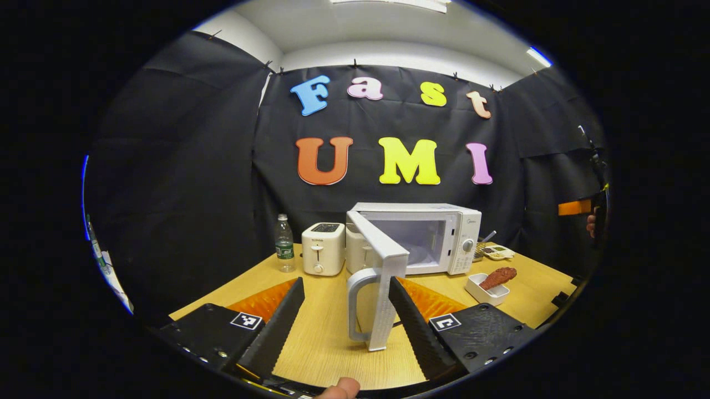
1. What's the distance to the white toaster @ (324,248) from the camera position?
48.6 cm
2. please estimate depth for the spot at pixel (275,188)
84.9 cm
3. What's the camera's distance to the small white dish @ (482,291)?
28.5 cm
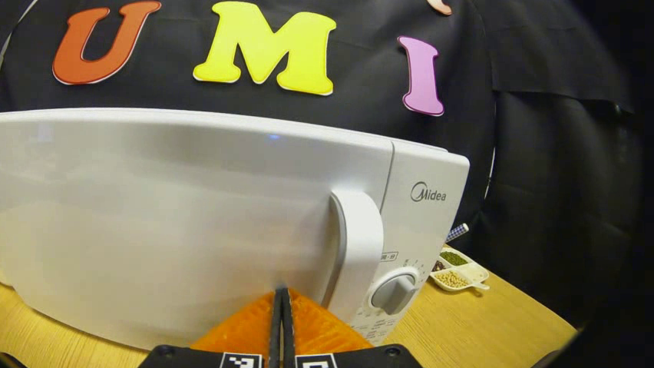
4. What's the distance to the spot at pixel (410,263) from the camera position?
15.2 cm
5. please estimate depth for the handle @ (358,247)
10.7 cm
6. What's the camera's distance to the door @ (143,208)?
9.5 cm
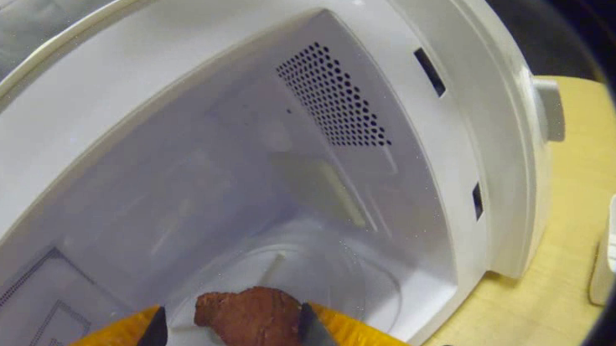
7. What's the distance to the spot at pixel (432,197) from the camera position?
11.9 cm
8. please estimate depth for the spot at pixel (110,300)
23.3 cm
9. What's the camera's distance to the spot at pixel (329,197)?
21.5 cm
